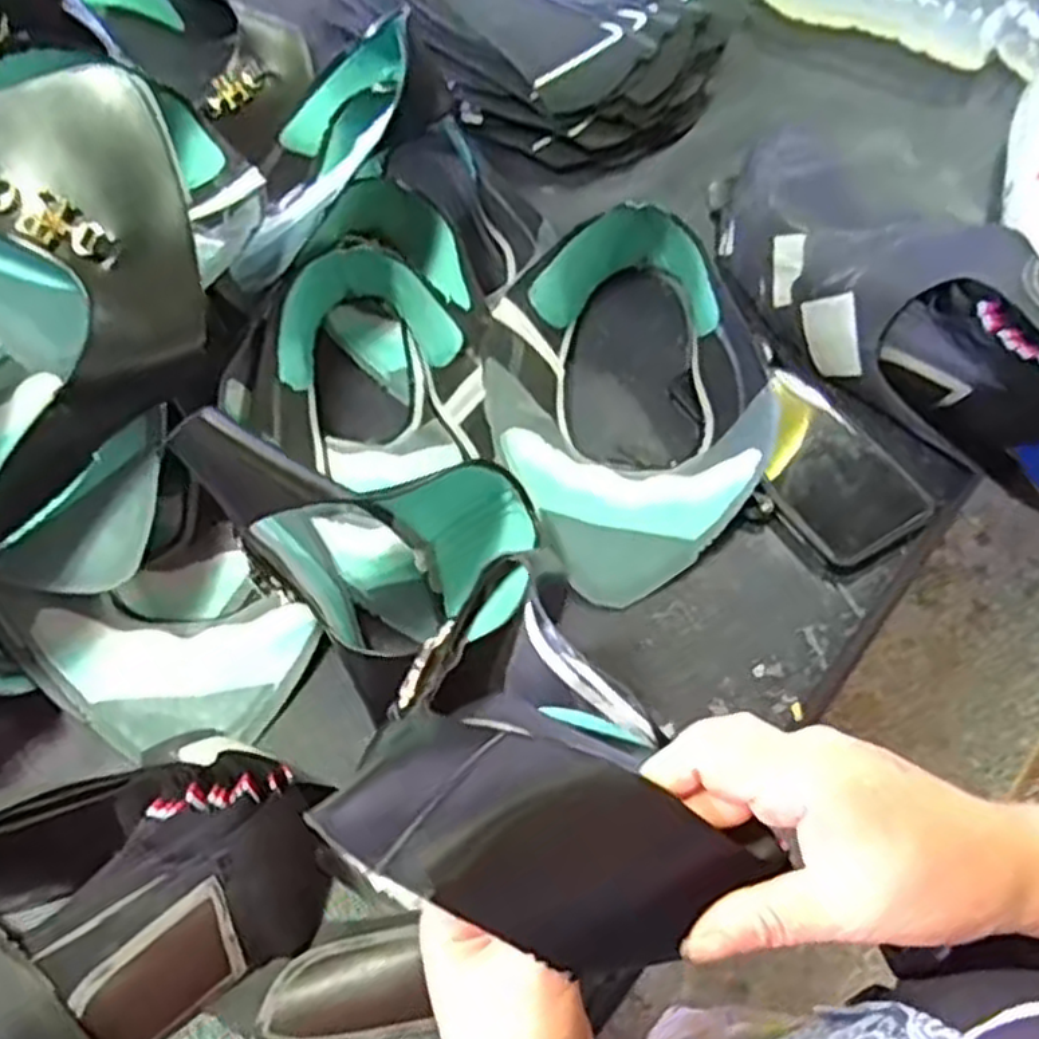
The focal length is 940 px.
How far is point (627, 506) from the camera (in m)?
0.536
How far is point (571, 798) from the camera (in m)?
0.283
